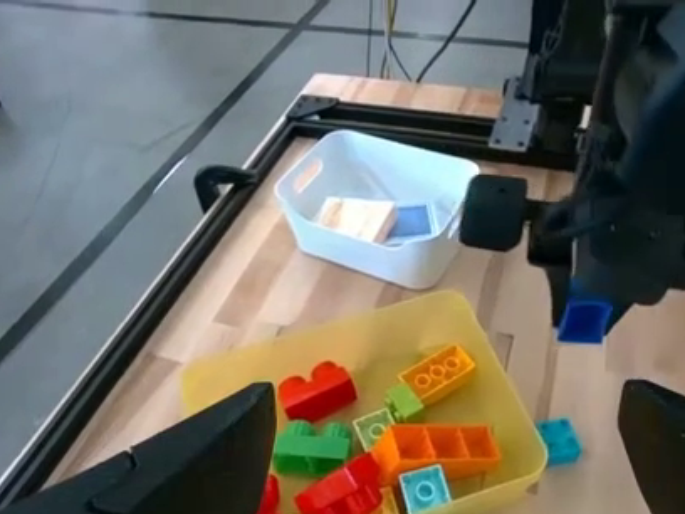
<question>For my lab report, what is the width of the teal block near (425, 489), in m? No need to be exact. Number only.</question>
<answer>0.03</answer>
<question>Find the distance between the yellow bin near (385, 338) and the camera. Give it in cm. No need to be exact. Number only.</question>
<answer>51</answer>
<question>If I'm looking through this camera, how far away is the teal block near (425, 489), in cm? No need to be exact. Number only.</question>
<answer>40</answer>
